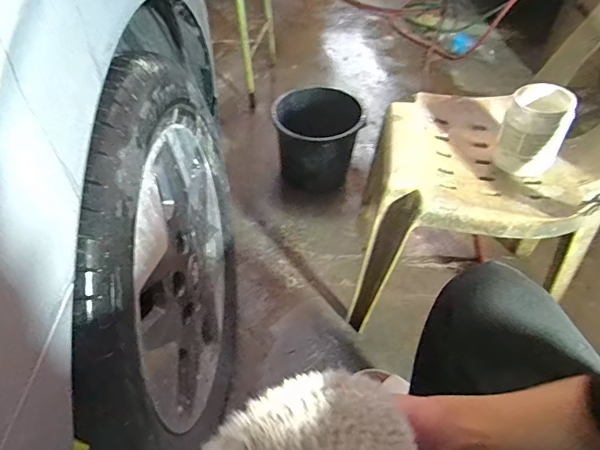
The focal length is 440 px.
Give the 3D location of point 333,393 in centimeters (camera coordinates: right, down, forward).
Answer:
(1.9, 10.0, 26.5)

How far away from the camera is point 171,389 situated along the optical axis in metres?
0.60

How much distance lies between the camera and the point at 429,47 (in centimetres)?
194.2

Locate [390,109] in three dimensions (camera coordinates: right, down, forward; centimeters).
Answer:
(19.2, -24.9, 99.4)

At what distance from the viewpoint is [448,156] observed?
36.01 inches

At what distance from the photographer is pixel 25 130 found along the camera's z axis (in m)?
0.26

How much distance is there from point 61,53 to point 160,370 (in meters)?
0.41

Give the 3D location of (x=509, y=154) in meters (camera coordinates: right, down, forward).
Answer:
(0.379, -0.128, 0.868)

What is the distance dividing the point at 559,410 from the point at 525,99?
2.049 ft

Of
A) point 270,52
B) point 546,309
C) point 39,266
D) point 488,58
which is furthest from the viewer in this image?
point 270,52

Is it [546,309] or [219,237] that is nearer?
[546,309]

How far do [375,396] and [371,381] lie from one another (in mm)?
10

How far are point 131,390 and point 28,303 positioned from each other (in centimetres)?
22.7

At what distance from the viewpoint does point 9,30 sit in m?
0.25

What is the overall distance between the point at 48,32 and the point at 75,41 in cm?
3.7

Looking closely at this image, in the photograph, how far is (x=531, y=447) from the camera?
16.14 inches

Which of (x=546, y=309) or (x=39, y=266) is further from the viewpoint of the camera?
(x=546, y=309)

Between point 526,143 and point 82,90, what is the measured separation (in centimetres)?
76.3

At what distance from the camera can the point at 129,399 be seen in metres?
0.44

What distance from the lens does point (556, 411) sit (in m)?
0.41

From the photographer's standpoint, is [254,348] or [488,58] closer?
[254,348]

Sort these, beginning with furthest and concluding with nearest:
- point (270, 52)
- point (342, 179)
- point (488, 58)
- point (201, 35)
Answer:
point (270, 52) > point (488, 58) > point (342, 179) > point (201, 35)

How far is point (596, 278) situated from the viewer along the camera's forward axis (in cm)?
114.6
